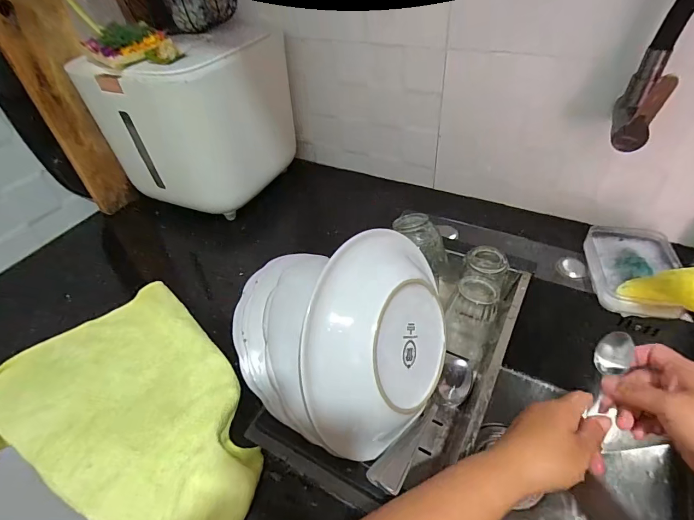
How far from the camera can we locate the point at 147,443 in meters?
0.40

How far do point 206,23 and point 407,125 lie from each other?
361mm

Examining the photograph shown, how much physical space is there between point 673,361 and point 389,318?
0.24m

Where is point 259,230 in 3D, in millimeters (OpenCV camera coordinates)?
(-155, -53, 689)

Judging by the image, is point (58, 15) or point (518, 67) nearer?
point (518, 67)

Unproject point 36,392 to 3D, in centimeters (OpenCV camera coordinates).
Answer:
(-36.0, 15.4, 45.0)

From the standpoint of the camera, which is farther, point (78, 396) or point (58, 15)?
point (58, 15)

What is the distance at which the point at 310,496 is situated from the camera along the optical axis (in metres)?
0.35

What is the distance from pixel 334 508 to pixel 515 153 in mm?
522

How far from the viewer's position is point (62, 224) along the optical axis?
2.327 feet

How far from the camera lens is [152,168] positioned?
2.023 feet

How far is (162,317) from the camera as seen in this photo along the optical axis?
0.51 metres

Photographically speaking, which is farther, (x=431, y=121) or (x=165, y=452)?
(x=431, y=121)

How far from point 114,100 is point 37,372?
36.8cm

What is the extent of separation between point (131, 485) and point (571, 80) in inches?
26.64

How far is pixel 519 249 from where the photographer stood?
1.870ft

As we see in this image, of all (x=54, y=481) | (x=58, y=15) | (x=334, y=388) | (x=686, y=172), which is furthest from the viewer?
(x=58, y=15)

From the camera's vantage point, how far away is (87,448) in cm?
39.5

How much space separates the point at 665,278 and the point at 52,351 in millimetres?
743

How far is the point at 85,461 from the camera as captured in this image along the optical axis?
38.7 cm

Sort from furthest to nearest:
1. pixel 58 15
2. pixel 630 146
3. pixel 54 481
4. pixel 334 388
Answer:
pixel 58 15, pixel 630 146, pixel 54 481, pixel 334 388

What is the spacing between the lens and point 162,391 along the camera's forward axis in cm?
44.1

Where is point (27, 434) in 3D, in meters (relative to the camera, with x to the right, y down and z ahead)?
(-0.339, 0.185, 0.411)
